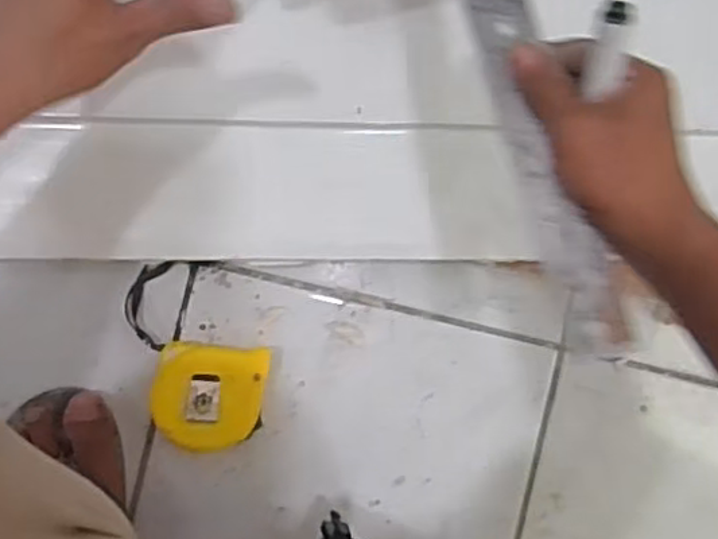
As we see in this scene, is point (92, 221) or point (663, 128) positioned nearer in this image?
point (663, 128)

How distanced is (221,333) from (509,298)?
8.82 inches

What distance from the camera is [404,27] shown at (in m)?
0.565

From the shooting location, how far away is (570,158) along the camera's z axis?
1.376 feet

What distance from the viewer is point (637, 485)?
0.674 meters

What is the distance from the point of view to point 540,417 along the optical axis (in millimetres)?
658

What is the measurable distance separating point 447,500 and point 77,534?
417mm

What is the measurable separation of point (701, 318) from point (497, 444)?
0.954 ft

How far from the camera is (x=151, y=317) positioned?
0.610m

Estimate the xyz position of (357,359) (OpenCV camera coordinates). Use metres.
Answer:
(-0.001, 0.068, 0.635)

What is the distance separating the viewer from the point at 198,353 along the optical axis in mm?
581

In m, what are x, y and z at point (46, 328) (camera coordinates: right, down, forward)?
(-0.226, 0.041, 0.600)

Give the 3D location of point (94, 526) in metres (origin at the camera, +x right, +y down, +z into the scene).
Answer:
(-0.092, 0.089, 0.293)

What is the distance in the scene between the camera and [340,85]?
57.6cm

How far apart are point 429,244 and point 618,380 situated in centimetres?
19.8

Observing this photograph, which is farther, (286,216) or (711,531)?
(711,531)

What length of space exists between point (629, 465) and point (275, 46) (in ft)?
1.425

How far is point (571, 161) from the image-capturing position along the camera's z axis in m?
0.419

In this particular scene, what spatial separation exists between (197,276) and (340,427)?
0.522 ft

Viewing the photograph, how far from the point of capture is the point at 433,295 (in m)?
0.641

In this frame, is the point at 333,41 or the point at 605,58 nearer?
the point at 605,58

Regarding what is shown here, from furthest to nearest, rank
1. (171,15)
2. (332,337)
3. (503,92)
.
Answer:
1. (332,337)
2. (503,92)
3. (171,15)

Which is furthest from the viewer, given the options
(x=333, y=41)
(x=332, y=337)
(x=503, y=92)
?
(x=332, y=337)
